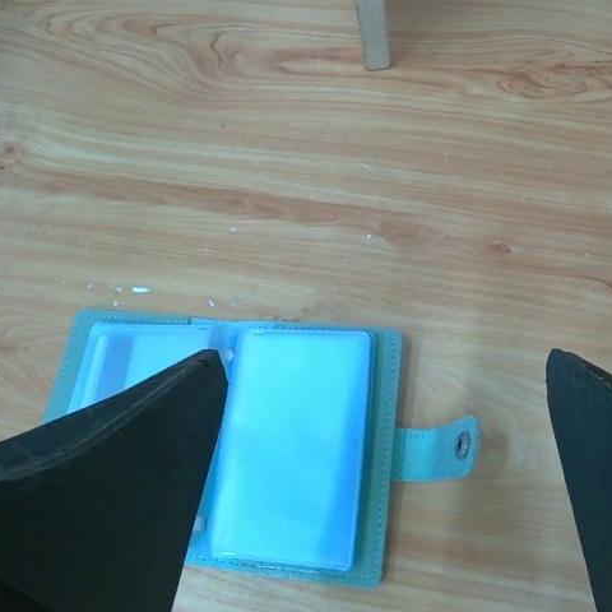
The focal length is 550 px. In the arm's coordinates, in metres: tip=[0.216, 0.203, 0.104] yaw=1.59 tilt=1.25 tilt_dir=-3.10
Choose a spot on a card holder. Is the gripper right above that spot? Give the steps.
Card holder: pixel (314, 449)
Going straight down, the gripper lands at: (391, 419)
Offset right in the image: about -0.031 m
Offset up in the image: about -0.012 m
Image right, in the arm's axes = (cos(yaw), sin(yaw)) = (cos(1.59), sin(1.59)) = (-0.019, 1.000)
Image up, in the arm's axes = (-sin(yaw), cos(yaw)) = (-1.000, -0.019)
Move = offset right * image right + offset up * image up = -0.031 * (-0.019, 1.000) + (-0.012) * (-1.000, -0.019) = (0.013, -0.031) m
New position = tip + move = (0.216, 0.203) + (0.013, -0.031) = (0.229, 0.172) m
Length of the move = sqrt(0.013^2 + (-0.031)^2) = 0.034 m
Lined up (within 0.02 m)? 0.034 >= 0.02, so no
